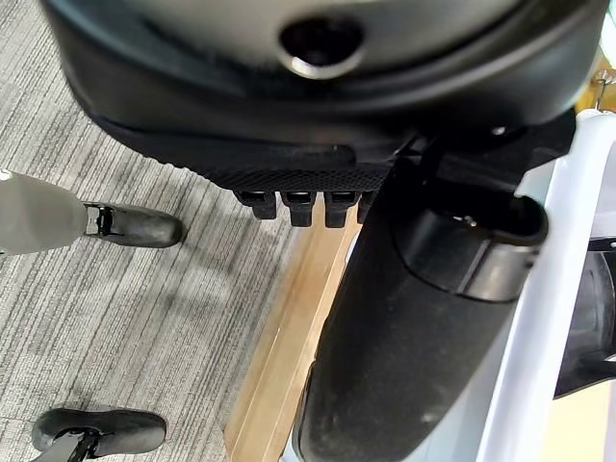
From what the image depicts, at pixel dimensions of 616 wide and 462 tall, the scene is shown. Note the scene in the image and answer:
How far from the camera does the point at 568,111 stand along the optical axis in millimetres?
54

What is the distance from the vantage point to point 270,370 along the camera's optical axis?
1.644ft

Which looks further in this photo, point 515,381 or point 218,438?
point 218,438

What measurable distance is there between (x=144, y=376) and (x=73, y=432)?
0.384 ft

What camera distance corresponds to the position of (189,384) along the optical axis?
1.732 feet

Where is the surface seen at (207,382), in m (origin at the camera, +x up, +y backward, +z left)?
(-0.256, -0.538, 0.209)

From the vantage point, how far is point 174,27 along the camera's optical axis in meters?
0.043

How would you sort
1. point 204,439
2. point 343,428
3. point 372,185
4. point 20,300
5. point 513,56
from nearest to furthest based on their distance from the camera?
1. point 513,56
2. point 343,428
3. point 372,185
4. point 20,300
5. point 204,439

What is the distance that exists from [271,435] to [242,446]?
0.323 feet

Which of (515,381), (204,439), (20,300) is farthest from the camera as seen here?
(204,439)

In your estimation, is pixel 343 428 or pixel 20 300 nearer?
pixel 343 428

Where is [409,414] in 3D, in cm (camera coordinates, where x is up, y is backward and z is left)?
(-4.1, -6.9, -2.1)

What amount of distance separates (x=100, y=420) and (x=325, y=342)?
0.596 meters

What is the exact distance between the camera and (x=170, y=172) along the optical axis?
51.9 cm

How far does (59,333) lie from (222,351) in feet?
0.846

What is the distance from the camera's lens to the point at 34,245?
0.280 metres

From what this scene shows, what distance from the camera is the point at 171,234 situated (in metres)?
0.504

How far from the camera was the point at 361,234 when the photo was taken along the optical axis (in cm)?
6.7

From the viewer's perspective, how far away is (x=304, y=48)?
0.149 ft

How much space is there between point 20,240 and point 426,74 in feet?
1.186

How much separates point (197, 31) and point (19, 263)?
2.027 ft

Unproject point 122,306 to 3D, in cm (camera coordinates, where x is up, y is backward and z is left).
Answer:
(-10.8, -49.9, 33.8)

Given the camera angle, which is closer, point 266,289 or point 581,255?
point 581,255
